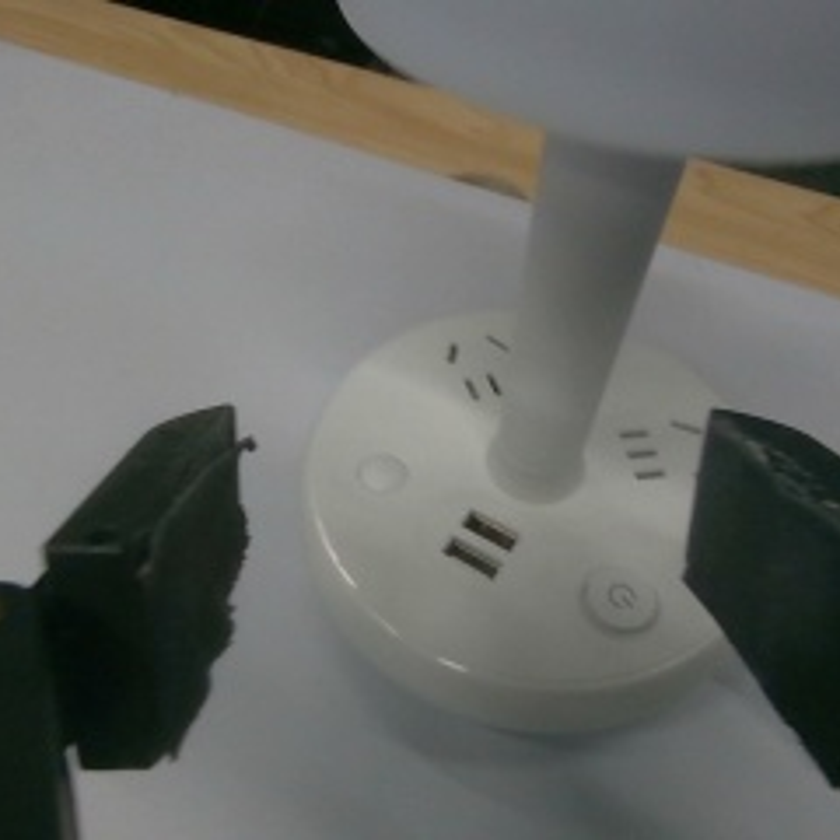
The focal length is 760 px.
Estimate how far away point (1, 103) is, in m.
0.357
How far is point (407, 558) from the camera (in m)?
0.175
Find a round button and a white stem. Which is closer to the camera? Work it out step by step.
Round button: pixel (621, 603), depth ≈ 16.6 cm
White stem: pixel (607, 190), depth ≈ 12.0 cm
Comparison: 12.0 < 16.6
Answer: white stem
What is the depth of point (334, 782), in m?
0.173
